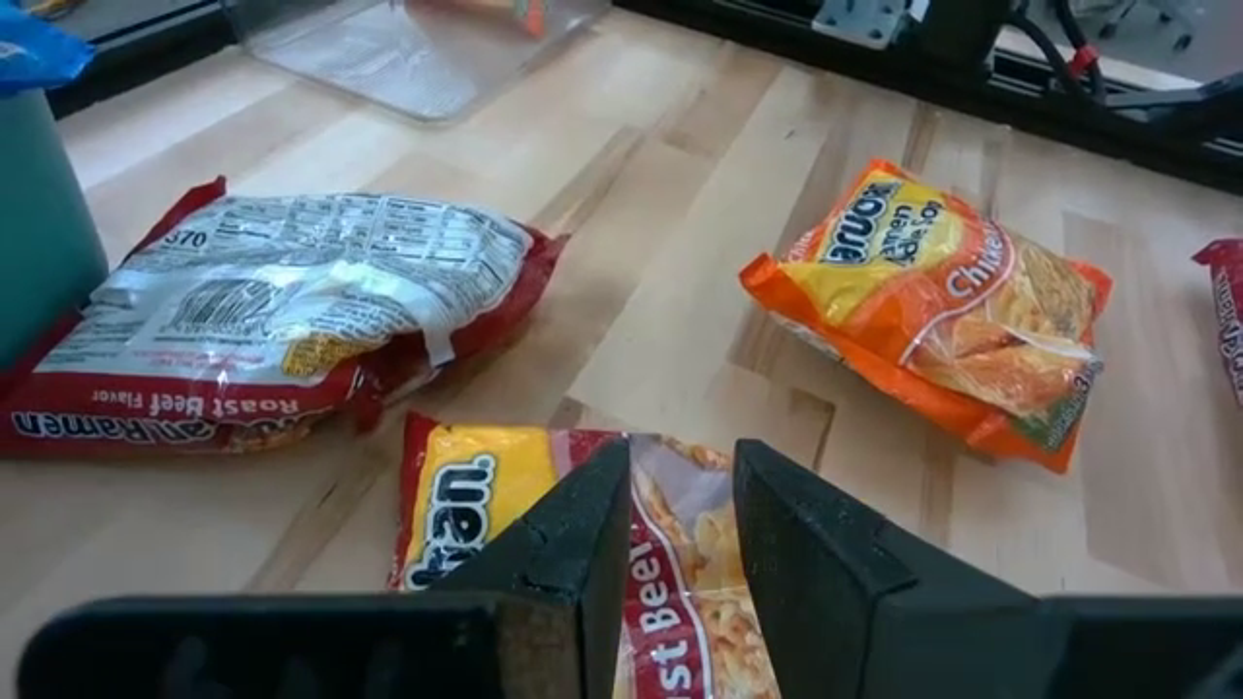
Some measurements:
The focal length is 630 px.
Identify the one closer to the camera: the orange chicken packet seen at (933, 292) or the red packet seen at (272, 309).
Closer: the red packet
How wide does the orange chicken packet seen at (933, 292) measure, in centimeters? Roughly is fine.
I'd estimate 11 cm.
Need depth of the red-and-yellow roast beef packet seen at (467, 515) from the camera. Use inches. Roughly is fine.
That's 6 in.
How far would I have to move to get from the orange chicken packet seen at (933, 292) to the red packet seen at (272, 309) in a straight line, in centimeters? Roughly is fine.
Roughly 21 cm in a straight line.
